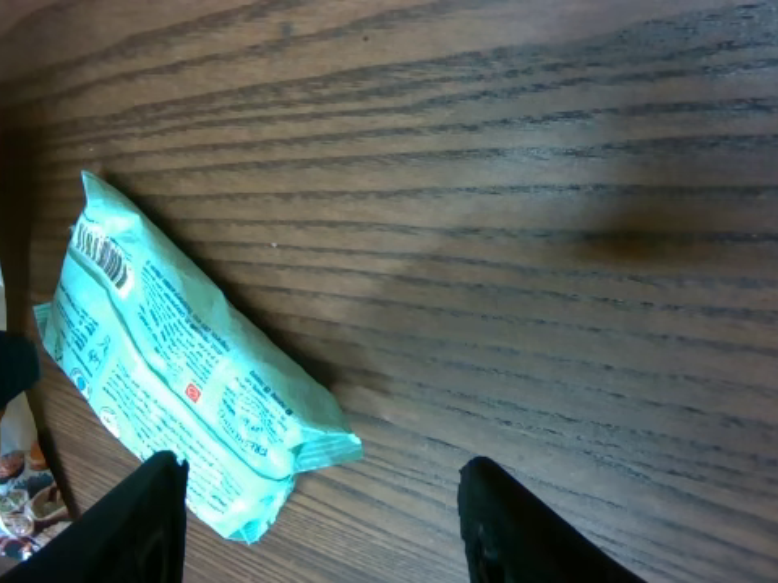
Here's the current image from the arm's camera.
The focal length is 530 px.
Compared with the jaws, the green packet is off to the left.
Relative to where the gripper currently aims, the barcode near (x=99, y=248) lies 0.078 meters left and 0.012 meters up.
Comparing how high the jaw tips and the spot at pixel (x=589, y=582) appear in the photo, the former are higher.
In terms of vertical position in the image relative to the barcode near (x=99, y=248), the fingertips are further down.
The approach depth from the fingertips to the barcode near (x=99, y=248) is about 0.088 meters.
